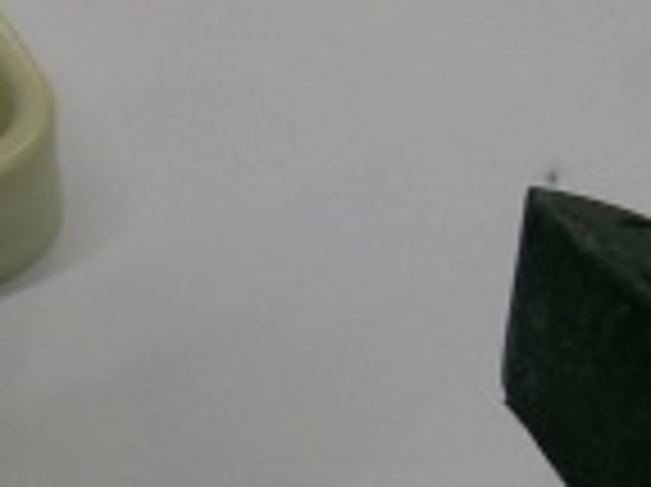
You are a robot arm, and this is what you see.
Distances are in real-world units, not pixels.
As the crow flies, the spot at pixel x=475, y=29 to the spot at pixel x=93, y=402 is 151 mm.
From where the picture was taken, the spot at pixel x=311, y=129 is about 240 mm away.
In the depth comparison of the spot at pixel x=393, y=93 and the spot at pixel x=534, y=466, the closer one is the spot at pixel x=534, y=466.
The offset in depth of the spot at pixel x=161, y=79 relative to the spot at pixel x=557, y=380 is 138 mm.
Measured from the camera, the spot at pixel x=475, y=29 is 276 mm away.
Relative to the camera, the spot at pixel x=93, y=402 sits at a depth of 184 mm.
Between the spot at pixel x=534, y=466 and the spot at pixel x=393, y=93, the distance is 98 mm.
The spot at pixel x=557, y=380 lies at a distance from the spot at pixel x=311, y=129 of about 146 mm.
